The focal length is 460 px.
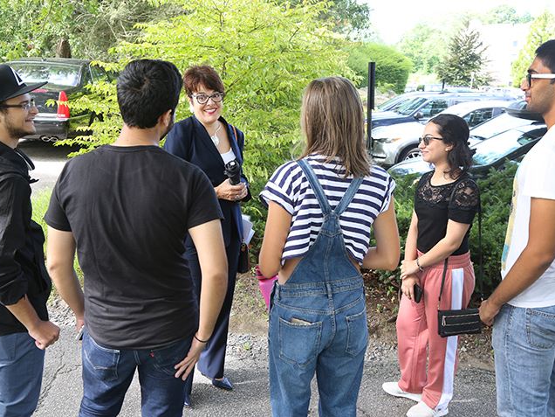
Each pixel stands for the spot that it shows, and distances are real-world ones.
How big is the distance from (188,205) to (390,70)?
1355 inches

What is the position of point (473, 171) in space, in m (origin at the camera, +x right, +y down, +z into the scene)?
(2.70, -0.50, 6.32)

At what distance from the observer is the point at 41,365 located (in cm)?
217

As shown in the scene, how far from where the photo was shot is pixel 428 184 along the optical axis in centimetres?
286

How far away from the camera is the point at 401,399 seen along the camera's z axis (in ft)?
10.0

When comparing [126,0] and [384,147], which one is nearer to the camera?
[384,147]

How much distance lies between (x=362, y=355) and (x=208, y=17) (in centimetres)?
413

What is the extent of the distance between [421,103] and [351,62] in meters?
13.4

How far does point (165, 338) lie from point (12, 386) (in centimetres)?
85

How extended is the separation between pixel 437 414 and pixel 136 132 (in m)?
2.45

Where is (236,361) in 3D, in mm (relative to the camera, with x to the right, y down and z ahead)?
(-319, 1176, 3557)

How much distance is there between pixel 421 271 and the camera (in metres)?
2.85

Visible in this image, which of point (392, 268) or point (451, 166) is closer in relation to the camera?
point (392, 268)

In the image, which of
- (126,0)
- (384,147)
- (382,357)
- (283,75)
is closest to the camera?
(382,357)

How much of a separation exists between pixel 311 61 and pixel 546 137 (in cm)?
370

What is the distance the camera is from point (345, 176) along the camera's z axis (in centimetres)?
181

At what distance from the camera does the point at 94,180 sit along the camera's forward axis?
5.38ft

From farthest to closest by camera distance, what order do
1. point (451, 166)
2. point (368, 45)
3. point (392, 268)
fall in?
point (368, 45) > point (451, 166) > point (392, 268)

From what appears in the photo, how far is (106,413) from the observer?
6.23 feet

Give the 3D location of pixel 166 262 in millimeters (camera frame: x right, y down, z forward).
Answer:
(-421, 205, 1750)

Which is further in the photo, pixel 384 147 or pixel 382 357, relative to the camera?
pixel 384 147

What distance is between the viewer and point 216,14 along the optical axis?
494 cm

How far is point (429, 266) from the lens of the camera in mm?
2814
